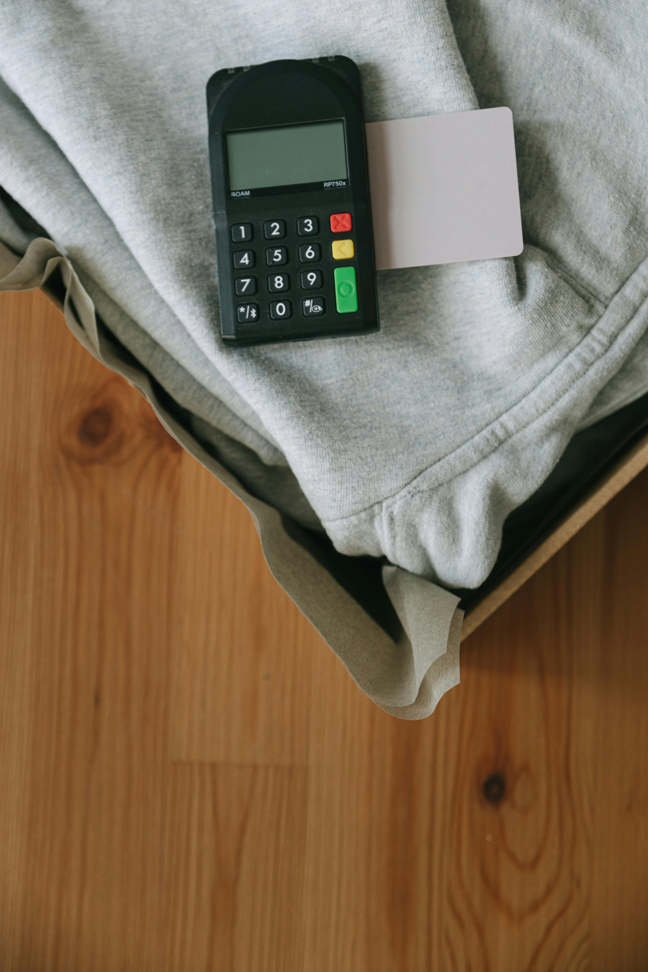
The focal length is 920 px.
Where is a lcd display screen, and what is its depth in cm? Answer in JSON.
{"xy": [287, 155], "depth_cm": 33.7}
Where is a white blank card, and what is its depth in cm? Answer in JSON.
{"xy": [444, 188], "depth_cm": 33.6}
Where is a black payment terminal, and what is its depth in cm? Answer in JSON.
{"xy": [290, 202], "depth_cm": 33.7}
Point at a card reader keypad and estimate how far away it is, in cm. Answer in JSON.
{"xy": [293, 268], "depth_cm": 33.7}
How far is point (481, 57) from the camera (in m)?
0.352
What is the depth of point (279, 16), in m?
0.347
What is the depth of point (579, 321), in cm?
34.5
